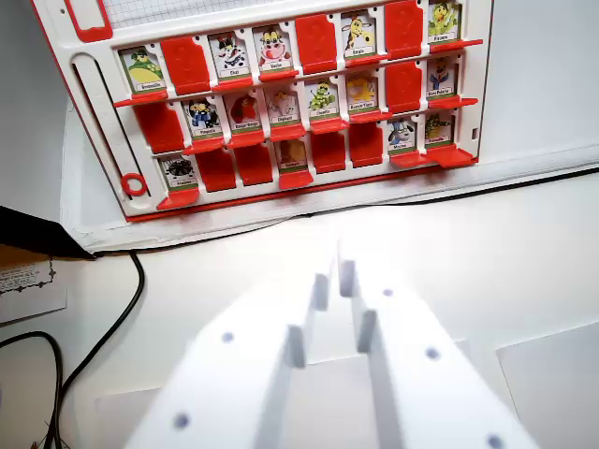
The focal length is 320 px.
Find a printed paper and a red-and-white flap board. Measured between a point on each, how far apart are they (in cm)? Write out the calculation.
Printed paper: pixel (28, 286), depth ≈ 28.4 cm
Red-and-white flap board: pixel (94, 112), depth ≈ 24.1 cm
Difference across the image ≈ 16.4 cm
Depth difference = 28.4 - 24.1 = 4.3 cm
Distance = √(difference across the image² + depth difference²) = √(16.4² + 4.3²) = 17.0 cm
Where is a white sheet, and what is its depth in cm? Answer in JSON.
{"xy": [557, 383], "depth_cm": 24.1}
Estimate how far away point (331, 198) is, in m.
0.29
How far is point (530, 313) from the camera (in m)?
0.26
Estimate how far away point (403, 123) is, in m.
0.27
